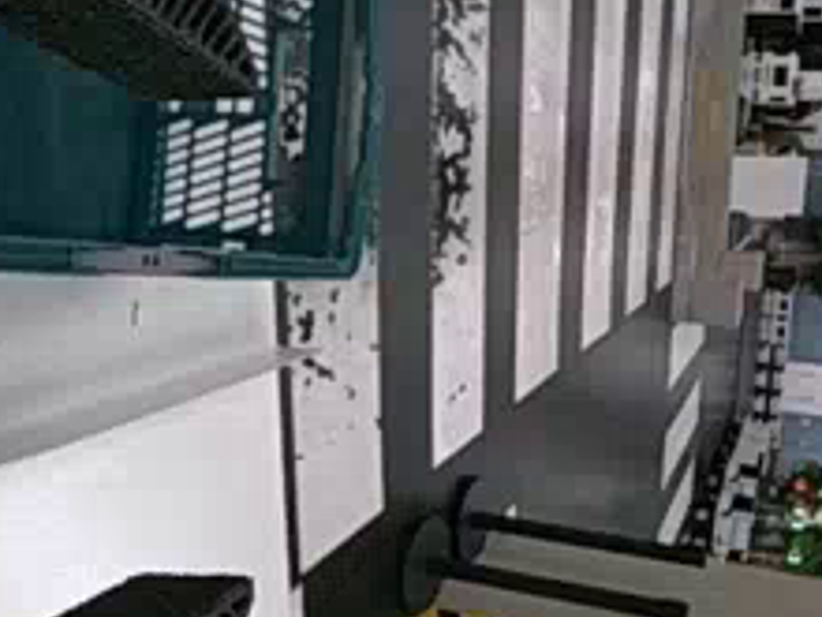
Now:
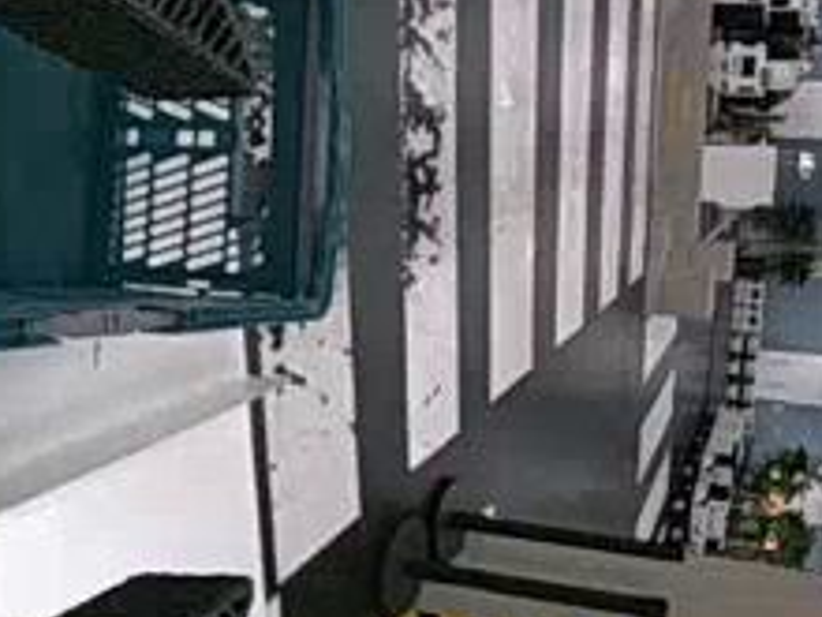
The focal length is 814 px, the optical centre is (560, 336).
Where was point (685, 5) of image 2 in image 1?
[717, 14]
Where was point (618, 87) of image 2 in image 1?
[649, 94]
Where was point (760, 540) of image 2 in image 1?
[784, 553]
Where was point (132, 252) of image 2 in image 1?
[171, 214]
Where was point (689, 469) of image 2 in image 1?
[713, 479]
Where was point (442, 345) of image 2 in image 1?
[468, 345]
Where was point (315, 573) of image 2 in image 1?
[338, 565]
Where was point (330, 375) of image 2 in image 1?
[357, 370]
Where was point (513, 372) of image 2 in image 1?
[539, 372]
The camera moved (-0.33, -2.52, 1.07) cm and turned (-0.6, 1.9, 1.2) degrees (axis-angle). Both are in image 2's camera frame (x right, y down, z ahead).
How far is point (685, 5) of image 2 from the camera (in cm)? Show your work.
Same point in image 1: (717, 14)
Lens distortion: small
Without the rotation = (717, 14) rotated by (0.6, -1.9, -1.2) degrees = (683, 3)
Disparity in x = 683 - 685 = -2 px, too small to triangulate
Estimated depth: about 671.8 cm
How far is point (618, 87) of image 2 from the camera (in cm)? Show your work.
Same point in image 1: (649, 94)
Lens distortion: small
Without the rotation = (649, 94) rotated by (0.6, -1.9, -1.2) degrees = (617, 84)
Disparity in y = 84 - 87 = -3 px, too small to triangulate
Estimated depth: about 508.9 cm
